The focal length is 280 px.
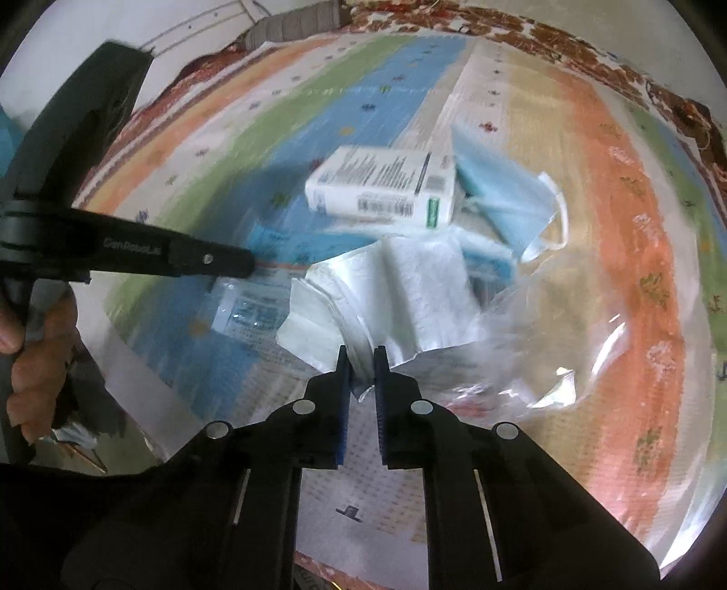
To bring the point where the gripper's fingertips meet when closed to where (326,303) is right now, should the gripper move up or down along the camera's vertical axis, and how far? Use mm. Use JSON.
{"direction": "up", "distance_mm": 29}

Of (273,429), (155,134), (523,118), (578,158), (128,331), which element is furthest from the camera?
(155,134)

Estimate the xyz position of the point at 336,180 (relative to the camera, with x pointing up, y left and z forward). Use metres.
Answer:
(0.072, 0.016, 0.179)

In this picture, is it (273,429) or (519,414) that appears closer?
(273,429)

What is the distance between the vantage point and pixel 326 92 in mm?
324

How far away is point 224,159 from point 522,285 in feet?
1.040

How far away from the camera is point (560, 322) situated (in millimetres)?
138

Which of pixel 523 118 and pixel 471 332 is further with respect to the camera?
pixel 523 118

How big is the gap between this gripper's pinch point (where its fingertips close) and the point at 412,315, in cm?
3.3

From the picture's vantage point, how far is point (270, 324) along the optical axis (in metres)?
0.160

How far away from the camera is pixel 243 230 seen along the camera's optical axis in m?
0.206

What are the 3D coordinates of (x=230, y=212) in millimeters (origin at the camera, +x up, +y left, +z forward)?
(66, 115, 221)

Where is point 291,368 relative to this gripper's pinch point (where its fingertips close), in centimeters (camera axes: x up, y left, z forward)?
(-0.8, 3.9, 1.6)

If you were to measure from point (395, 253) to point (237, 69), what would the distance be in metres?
0.794

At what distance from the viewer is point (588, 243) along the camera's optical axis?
16.2 cm

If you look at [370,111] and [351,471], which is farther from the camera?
[370,111]

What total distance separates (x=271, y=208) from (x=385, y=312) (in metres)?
0.142

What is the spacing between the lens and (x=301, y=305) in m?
0.133

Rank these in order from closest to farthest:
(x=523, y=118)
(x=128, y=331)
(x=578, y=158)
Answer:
1. (x=128, y=331)
2. (x=578, y=158)
3. (x=523, y=118)

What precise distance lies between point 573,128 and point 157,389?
507 mm

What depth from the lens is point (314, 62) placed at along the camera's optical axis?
423mm

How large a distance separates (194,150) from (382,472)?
414 millimetres

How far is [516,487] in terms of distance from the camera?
4.4cm

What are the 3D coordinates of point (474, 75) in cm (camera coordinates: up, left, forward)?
(32.8, -17.6, 31.3)

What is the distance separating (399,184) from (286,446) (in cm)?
15.8

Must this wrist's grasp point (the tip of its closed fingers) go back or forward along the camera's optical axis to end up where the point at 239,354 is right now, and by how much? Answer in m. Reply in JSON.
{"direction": "forward", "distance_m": 0.026}

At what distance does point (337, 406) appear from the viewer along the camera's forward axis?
0.079 m
